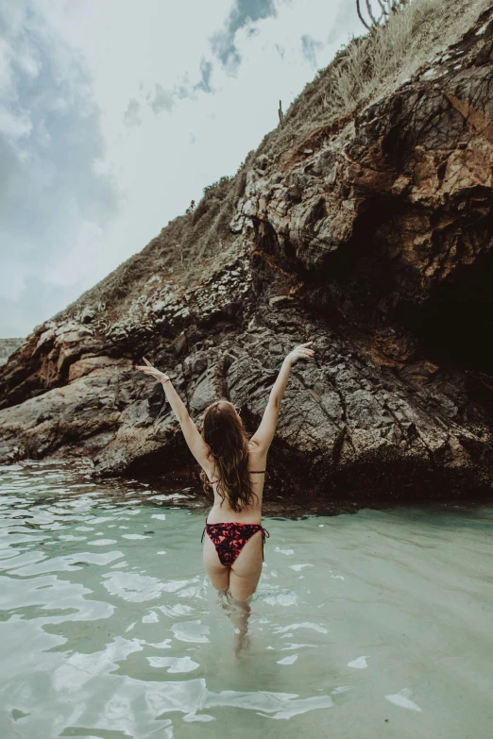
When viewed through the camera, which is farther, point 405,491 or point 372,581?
point 405,491

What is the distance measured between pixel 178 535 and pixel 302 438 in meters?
2.63

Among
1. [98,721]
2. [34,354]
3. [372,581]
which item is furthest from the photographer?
[34,354]

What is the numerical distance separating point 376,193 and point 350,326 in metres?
2.64

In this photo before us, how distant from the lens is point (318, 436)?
723cm

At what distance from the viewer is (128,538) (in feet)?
18.1

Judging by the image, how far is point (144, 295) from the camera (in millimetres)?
13875

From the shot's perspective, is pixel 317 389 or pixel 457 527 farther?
pixel 317 389

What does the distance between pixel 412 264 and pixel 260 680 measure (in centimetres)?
714

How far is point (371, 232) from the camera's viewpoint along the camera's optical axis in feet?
26.6

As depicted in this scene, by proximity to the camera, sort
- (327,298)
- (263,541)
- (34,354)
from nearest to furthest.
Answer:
1. (263,541)
2. (327,298)
3. (34,354)

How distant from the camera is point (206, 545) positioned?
126 inches

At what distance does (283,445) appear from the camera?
732 cm

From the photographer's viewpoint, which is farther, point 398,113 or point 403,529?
point 398,113

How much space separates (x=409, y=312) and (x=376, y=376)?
1.42 m

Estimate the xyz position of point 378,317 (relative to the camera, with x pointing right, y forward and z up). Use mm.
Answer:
(2696, 8789, 1063)

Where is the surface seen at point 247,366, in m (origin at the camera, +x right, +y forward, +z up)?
(0.03, 8.60, 0.06)

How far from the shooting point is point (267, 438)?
3326 mm

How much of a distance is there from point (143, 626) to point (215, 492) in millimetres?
1195

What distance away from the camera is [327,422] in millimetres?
7355

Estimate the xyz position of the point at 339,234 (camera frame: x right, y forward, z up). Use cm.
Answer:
(178, 823, 259)

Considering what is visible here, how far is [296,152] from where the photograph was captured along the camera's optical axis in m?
11.1

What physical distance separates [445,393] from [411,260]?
2.54 m
